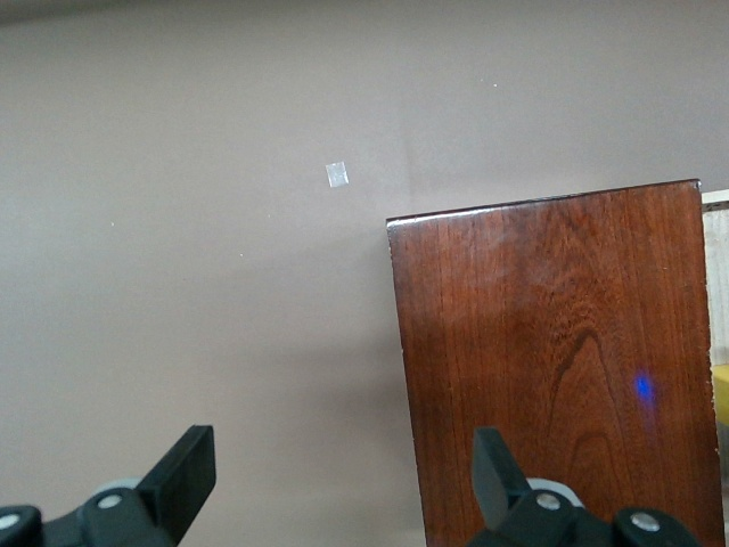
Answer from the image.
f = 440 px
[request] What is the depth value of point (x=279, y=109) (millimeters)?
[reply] ~569 millimeters
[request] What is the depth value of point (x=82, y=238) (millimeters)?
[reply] ~598 millimeters
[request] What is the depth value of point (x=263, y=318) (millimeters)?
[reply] ~593 millimeters
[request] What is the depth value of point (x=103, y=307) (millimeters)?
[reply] ~604 millimeters
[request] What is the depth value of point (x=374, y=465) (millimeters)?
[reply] ~601 millimeters
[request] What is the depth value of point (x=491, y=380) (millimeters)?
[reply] ~375 millimeters
